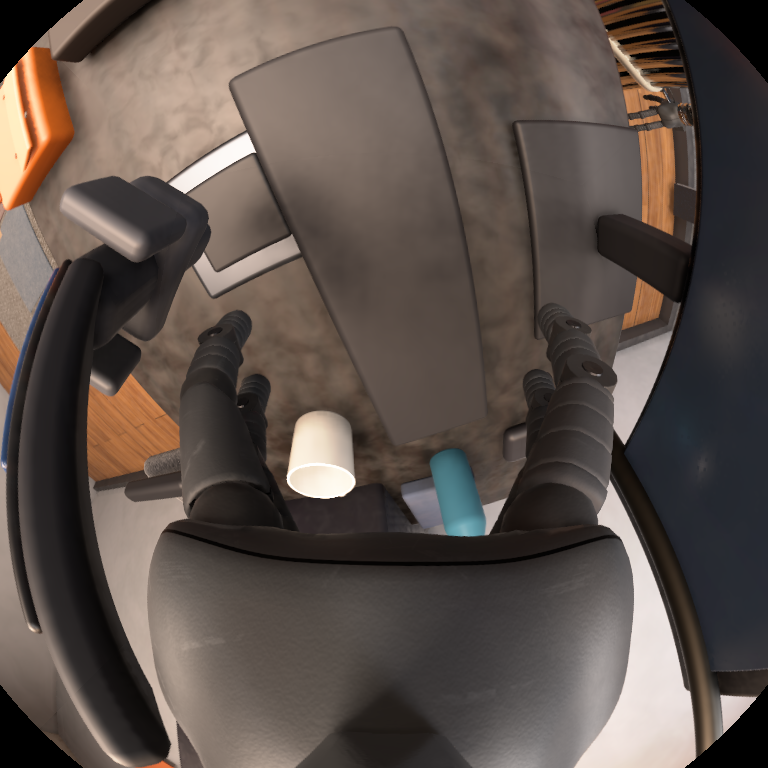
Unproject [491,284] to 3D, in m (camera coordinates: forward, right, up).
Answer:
(0.293, 0.117, 0.108)

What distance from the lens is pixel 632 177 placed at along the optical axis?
0.617ft

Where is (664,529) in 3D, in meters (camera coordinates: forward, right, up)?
(0.191, 0.313, -0.162)

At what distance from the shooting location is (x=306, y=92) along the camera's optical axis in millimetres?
140

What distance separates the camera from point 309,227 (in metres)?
0.218

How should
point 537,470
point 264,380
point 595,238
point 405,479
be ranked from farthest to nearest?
1. point 405,479
2. point 595,238
3. point 264,380
4. point 537,470

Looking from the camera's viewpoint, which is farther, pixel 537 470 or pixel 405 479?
pixel 405 479

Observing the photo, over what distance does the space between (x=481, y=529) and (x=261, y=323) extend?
0.397 meters

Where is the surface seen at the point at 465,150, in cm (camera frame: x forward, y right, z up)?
(19.9, 7.3, 21.0)

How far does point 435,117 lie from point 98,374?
0.287 meters

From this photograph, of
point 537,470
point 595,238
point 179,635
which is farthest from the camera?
point 595,238

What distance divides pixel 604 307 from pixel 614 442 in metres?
0.178

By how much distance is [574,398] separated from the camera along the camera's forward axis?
61mm

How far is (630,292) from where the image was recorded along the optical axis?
0.291 m

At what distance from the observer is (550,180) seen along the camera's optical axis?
20.5cm

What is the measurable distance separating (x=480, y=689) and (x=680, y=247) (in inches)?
12.22

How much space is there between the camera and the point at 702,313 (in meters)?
0.122

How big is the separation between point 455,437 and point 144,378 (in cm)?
48.6

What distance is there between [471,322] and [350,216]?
0.166 meters

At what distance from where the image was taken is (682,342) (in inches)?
6.01

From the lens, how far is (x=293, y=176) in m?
0.187

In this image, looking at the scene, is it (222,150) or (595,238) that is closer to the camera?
(222,150)

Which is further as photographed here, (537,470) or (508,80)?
(508,80)
